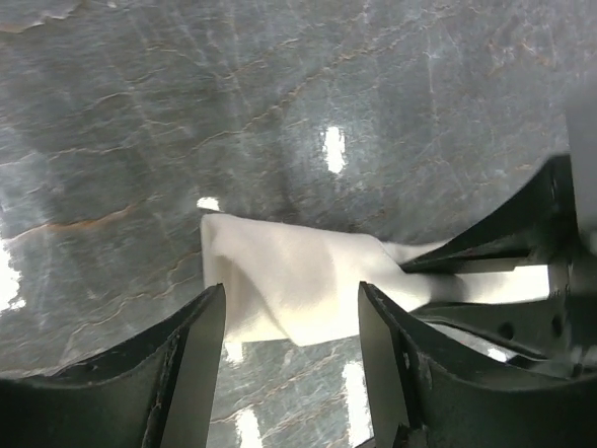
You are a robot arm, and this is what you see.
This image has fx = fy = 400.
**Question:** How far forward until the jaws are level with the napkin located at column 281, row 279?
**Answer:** 0.020 metres along the approach axis.

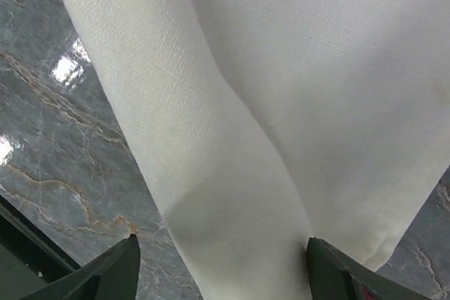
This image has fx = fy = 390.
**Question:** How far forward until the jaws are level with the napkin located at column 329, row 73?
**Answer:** 0.055 metres along the approach axis.

